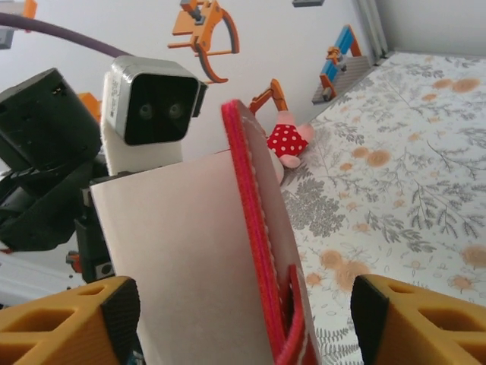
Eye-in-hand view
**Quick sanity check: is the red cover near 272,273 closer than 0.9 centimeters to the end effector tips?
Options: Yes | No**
No

